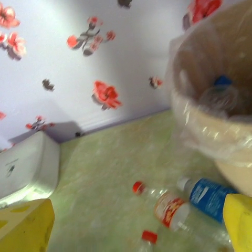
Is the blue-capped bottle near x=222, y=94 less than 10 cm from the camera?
no
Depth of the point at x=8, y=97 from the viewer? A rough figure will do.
approx. 67 cm
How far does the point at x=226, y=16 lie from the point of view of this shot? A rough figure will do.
approx. 30 cm
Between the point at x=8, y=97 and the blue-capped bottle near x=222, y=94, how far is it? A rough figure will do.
approx. 64 cm
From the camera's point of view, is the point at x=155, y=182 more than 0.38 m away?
yes
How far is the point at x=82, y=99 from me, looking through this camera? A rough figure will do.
approx. 65 cm
